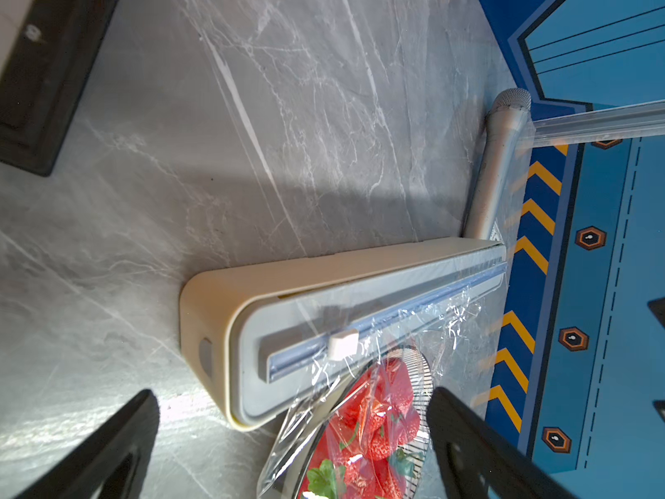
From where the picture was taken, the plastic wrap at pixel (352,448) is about 20.1 cm away.
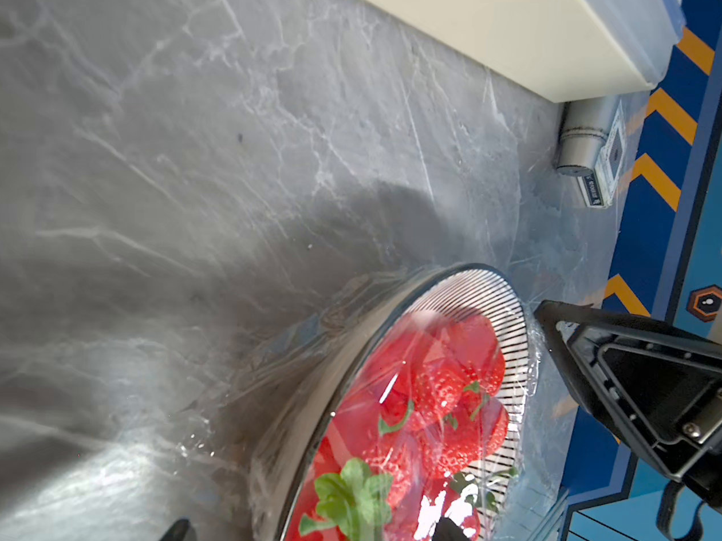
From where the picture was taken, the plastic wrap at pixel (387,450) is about 13.5 cm away.
